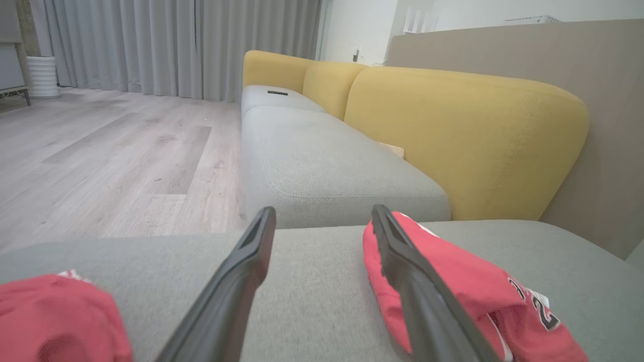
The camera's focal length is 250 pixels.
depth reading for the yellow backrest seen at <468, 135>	0.733 meters.
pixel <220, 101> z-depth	3.349 meters.
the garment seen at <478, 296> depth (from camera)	0.204 meters.
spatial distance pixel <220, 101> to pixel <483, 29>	3.170 meters.
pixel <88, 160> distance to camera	1.244 meters.
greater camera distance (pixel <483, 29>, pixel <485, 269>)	Pixel <483, 29>.
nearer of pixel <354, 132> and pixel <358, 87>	Pixel <354, 132>.
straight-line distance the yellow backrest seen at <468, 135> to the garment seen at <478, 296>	0.666 meters.
